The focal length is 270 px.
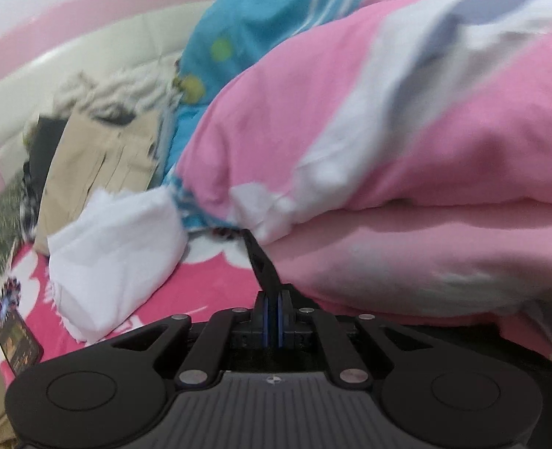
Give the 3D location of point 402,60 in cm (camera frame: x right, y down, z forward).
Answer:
(7.5, -9.7, 13.0)

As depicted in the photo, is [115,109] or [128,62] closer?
[115,109]

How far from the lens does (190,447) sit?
0.033 m

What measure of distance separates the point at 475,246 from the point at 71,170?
0.515 metres

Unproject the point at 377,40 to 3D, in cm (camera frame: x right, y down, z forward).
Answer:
(6.8, -12.4, 14.6)

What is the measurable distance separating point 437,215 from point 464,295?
69 mm

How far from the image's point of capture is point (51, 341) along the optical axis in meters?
0.251

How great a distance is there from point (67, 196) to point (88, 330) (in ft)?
0.739

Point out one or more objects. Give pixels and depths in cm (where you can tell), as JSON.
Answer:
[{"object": "folded white cloth", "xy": [114, 251], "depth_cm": 29.7}, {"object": "phone", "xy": [18, 343]}, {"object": "beige garment", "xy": [103, 162], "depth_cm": 36.1}]

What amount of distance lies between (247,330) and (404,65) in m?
0.161

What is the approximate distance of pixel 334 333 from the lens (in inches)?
3.13

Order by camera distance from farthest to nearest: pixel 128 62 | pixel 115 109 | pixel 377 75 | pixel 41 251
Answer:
pixel 128 62
pixel 115 109
pixel 41 251
pixel 377 75

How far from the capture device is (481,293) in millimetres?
164

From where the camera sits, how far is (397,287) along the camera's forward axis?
0.622ft

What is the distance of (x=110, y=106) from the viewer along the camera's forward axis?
0.480m

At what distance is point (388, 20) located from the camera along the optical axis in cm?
14.1

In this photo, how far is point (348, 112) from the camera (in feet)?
0.533

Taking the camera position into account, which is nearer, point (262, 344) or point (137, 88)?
point (262, 344)
